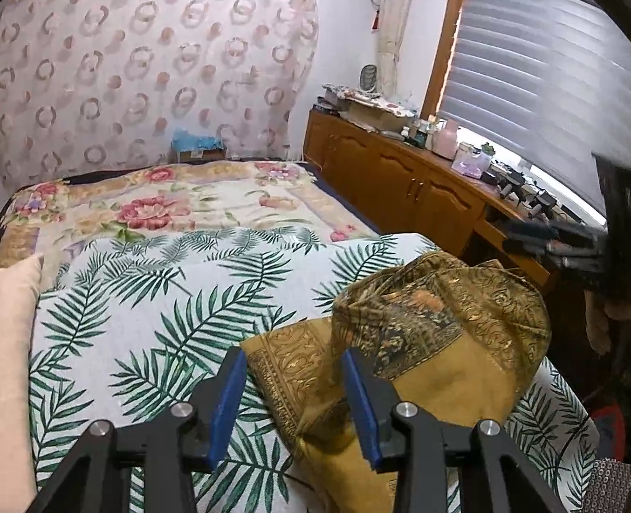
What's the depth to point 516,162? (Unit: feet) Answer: around 4.3 feet
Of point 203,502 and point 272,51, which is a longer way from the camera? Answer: point 272,51
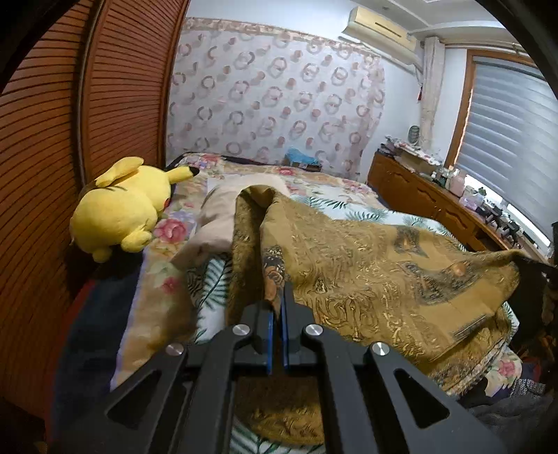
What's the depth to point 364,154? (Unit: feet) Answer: around 7.3 feet
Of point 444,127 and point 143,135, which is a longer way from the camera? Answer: point 444,127
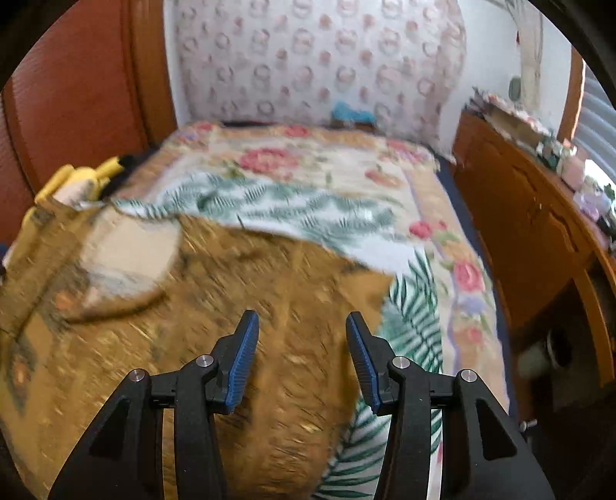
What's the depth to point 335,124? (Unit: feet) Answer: around 4.9 feet
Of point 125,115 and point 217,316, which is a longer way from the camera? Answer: point 125,115
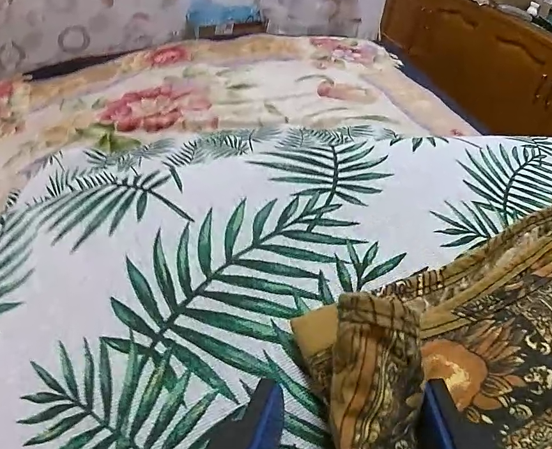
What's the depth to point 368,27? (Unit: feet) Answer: around 6.3 feet
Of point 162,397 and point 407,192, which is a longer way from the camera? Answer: point 407,192
